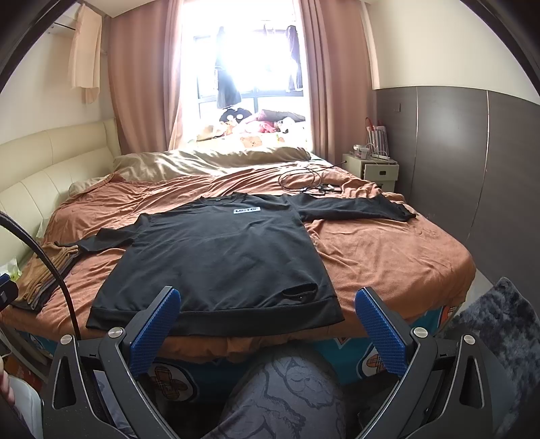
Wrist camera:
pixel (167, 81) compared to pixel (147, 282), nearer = pixel (147, 282)
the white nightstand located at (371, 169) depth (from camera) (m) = 1.66
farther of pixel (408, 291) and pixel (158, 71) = pixel (158, 71)
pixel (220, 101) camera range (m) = 1.92
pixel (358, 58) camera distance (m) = 1.60
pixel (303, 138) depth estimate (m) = 2.10
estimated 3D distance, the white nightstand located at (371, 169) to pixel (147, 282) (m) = 1.83
